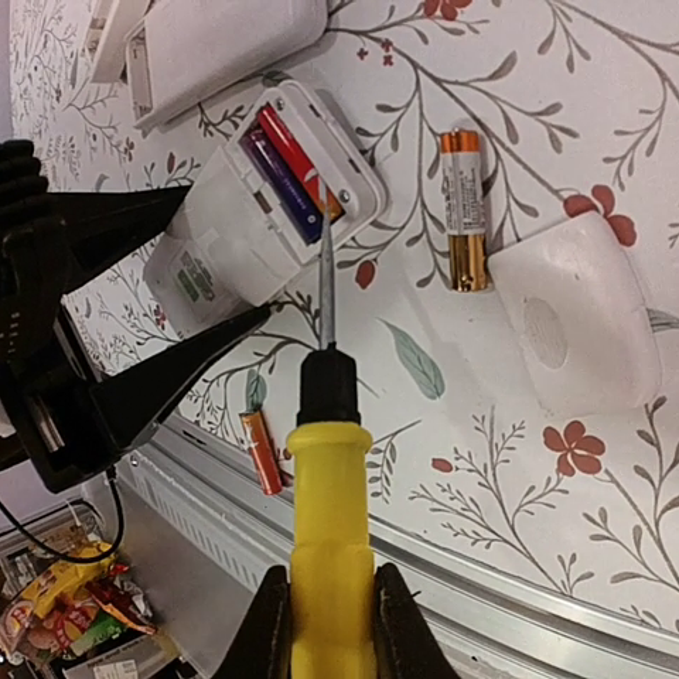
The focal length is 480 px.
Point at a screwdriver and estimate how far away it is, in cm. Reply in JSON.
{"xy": [333, 562], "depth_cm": 8.2}
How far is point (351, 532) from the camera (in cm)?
8.6
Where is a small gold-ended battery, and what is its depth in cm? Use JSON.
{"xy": [461, 163], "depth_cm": 11.4}
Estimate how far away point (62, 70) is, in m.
0.315
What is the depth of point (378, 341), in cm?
16.4
